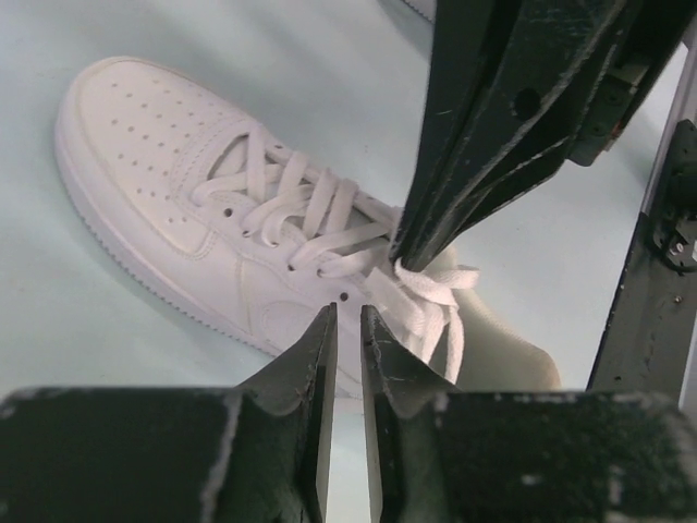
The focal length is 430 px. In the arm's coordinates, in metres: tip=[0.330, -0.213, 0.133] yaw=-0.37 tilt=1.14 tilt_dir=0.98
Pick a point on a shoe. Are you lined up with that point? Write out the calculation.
Shoe: at (245, 234)
Going straight down, the gripper lands at: (264, 331)
Gap right in the image ~ -0.028 m
Gap up in the image ~ 0.039 m
Image right, in the arm's axes = (cos(yaw), sin(yaw)) = (cos(-0.37), sin(-0.37)) = (0.932, -0.362)
Image up, in the arm's axes = (-sin(yaw), cos(yaw)) = (0.362, 0.932)
Move = gap right * image right + gap up * image up = -0.028 * (0.932, -0.362) + 0.039 * (0.362, 0.932) = (-0.012, 0.046) m
New position = tip + move = (0.330, -0.213) + (-0.012, 0.046) = (0.318, -0.167) m
Length of the move = sqrt((-0.012)**2 + 0.046**2) = 0.048 m
Lined up (within 0.02 m)? 0.048 >= 0.02, so no
